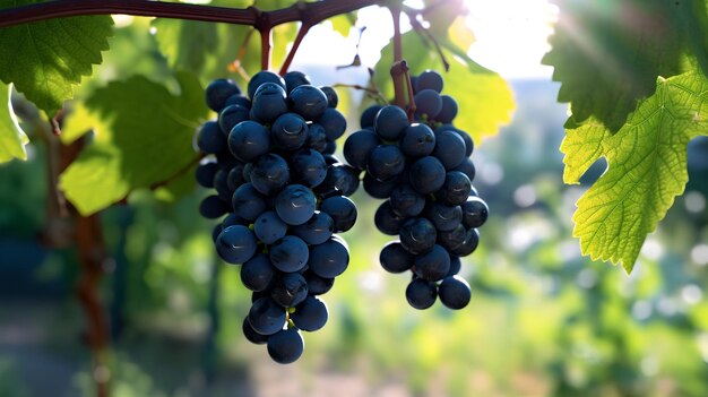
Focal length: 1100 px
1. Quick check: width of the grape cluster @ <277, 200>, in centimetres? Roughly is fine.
about 6 cm
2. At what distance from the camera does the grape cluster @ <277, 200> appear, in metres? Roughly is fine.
about 0.44 m
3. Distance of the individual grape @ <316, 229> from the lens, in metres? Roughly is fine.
about 0.45 m
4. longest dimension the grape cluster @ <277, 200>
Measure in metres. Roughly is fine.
about 0.12 m
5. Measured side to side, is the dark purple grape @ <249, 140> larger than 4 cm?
no
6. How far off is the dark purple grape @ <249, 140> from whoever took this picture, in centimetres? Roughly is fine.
about 45 cm
